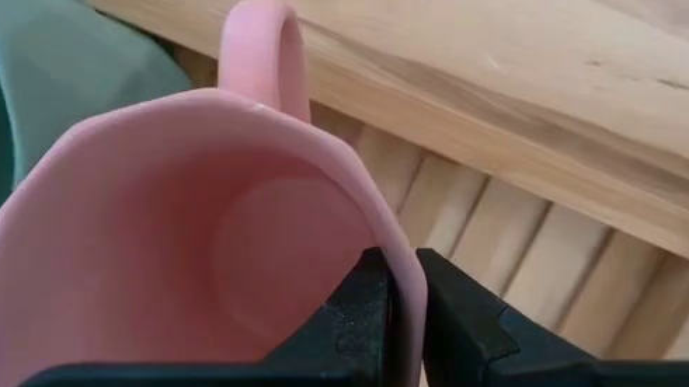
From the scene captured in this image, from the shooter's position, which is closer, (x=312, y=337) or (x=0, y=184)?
(x=312, y=337)

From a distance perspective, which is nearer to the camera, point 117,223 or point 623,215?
point 117,223

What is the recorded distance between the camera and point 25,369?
0.096 metres

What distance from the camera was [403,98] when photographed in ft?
0.545

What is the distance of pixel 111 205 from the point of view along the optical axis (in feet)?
0.360

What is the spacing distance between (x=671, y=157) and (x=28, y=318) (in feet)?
0.692

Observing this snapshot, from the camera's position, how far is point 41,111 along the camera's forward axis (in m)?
0.098

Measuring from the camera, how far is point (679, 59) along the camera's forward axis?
0.165 m

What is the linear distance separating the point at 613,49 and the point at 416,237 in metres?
0.105

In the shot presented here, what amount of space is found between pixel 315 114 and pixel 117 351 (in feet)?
0.360

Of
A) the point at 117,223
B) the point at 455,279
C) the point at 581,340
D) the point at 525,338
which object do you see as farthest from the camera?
the point at 581,340

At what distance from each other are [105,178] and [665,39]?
0.191 metres

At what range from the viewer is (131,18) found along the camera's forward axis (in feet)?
0.600

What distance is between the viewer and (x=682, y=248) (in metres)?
0.162

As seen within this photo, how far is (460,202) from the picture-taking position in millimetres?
186

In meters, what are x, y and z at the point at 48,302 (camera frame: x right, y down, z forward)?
(-0.065, 0.024, 0.102)

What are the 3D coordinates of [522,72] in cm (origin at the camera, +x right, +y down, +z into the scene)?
(6.9, -4.7, 17.4)

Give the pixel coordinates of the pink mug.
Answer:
(169,241)
